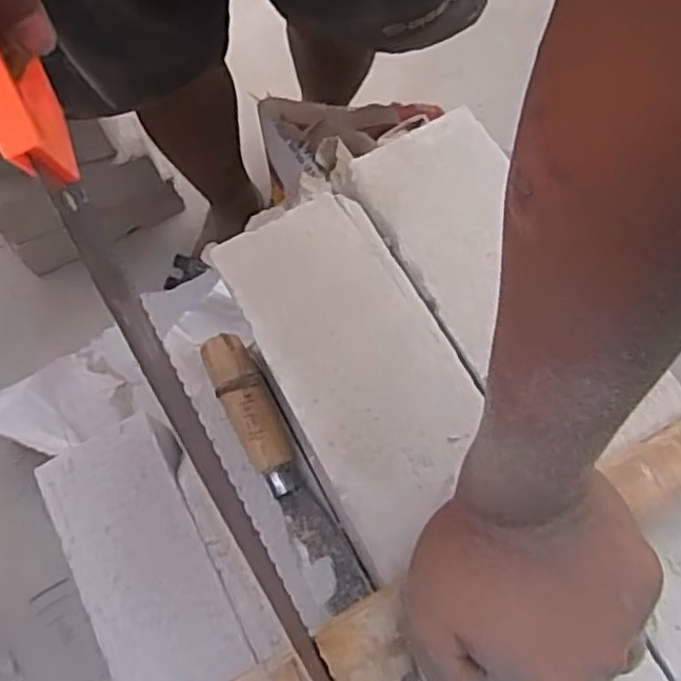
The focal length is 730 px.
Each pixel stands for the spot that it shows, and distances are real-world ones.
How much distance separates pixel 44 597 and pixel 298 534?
545 millimetres

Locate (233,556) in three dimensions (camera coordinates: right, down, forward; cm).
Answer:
(-8.1, 16.5, 59.7)

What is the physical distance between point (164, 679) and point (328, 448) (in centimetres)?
27.2

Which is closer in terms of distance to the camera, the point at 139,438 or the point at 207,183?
the point at 139,438

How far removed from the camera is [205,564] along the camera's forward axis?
0.599 m

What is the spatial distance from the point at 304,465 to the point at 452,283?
236 mm

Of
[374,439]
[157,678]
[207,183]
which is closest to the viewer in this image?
[374,439]

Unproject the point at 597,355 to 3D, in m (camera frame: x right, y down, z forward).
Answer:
(0.083, 0.004, 0.228)

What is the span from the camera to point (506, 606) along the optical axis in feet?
0.986

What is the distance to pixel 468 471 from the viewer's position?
1.010ft

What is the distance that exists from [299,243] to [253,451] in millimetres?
204

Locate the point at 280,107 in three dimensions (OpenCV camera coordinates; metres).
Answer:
(-0.067, -0.274, 0.834)

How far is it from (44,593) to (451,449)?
0.761 m

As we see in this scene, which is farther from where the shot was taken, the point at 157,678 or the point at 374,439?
the point at 157,678

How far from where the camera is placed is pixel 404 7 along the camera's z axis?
639 mm

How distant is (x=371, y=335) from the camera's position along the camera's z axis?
0.437 meters

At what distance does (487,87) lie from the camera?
123.1cm

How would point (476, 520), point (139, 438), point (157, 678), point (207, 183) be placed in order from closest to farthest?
point (476, 520), point (157, 678), point (139, 438), point (207, 183)

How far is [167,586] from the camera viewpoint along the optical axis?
1.954 feet

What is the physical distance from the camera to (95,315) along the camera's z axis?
3.627ft

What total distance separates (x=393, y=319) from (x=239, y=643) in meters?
0.295

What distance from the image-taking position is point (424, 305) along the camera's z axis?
1.442ft
